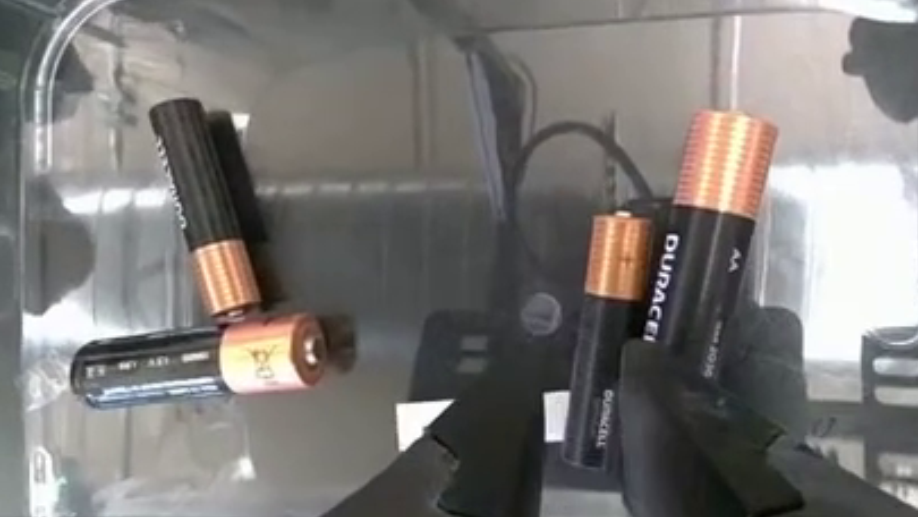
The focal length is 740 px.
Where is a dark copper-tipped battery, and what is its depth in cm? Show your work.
Position in the image: (257, 357)
Edge pixels: (195, 330), (201, 395)
Size in the image = √((201 − 195)² + (395 − 330)²) = 65 px
Actual size ≈ 1.4 cm
Distance = focal length × actual size / size in the image = 740 × 1.4 / 65 = 15.9 cm
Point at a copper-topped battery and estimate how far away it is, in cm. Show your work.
Position in the image: (731, 139)
Edge pixels: (716, 210), (736, 115)
Size in the image = √((736 − 716)² + (210 − 115)²) = 97 px
Actual size ≈ 1.7 cm
Distance = focal length × actual size / size in the image = 740 × 1.7 / 97 = 13.0 cm
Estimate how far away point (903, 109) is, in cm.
14.4
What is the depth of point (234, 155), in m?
0.174
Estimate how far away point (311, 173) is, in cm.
17.2
